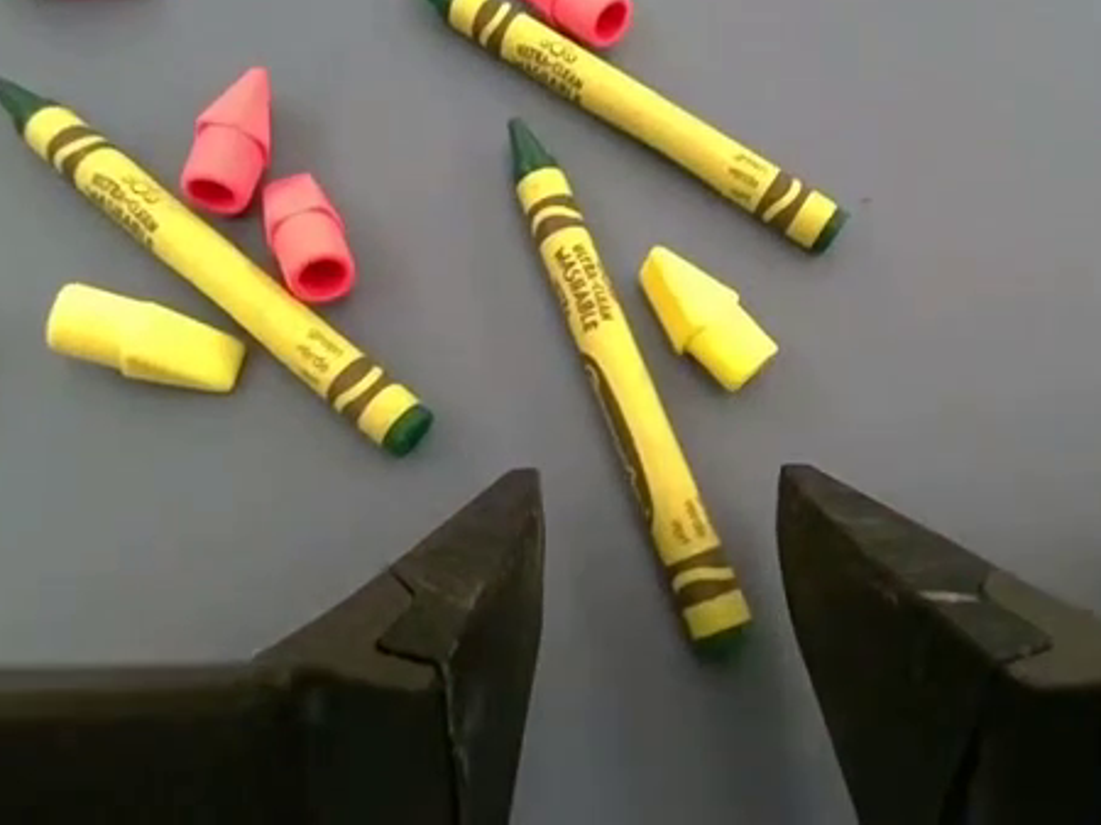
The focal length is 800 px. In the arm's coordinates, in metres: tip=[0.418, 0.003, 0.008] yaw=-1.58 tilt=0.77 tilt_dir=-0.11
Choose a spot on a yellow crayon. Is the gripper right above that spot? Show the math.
Yellow crayon: at (700, 576)
Going straight down, the gripper lands at: (655, 532)
Offset right in the image ≈ 0.006 m
Offset up in the image ≈ -0.006 m
Image right, in the arm's axes = (cos(yaw), sin(yaw)) = (cos(-1.58), sin(-1.58)) = (-0.009, -1.000)
Image up, in the arm's axes = (-sin(yaw), cos(yaw)) = (1.000, -0.009)
Move = offset right × image right + offset up × image up = 0.006 × (-0.009, -1.000) + (-0.006) × (1.000, -0.009) = (-0.006, -0.006) m
Target = tip + move = (0.418, 0.003) + (-0.006, -0.006) = (0.412, -0.003) m
Distance to move = √((-0.006)² + (-0.006)²) = 0.008 m
Lined up (within 0.02 m)? 0.008 < 0.02, so yes
